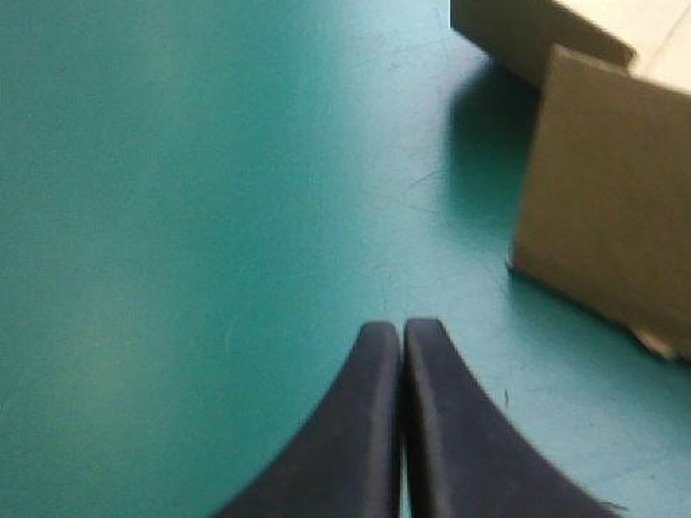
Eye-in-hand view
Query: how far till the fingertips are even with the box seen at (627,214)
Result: The box seen at (627,214) is 14.6 centimeters ahead.
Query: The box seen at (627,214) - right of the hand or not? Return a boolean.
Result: True
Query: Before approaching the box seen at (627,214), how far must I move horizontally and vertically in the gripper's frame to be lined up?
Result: Shift 8.8 centimeters right and 3.4 centimeters down.
